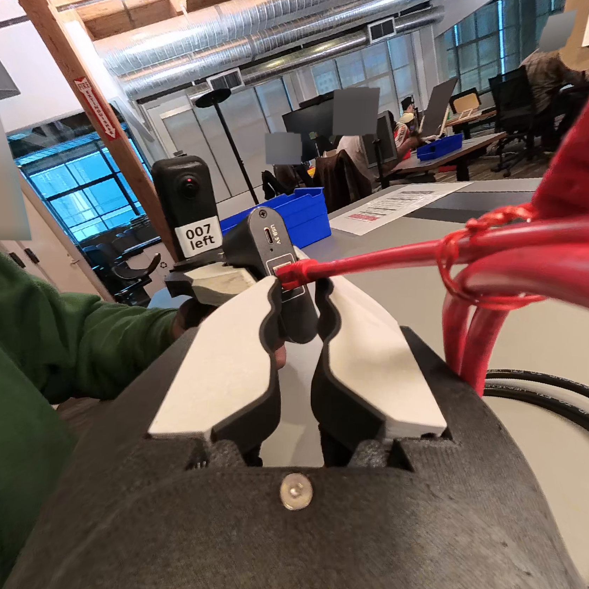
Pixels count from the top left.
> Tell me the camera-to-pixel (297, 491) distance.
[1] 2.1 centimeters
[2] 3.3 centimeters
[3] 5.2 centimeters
[3] 5.2 centimeters
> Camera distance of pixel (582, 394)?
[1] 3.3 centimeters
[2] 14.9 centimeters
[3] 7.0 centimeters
[2] 14.9 centimeters
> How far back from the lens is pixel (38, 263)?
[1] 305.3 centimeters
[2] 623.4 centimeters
[1] 305.3 centimeters
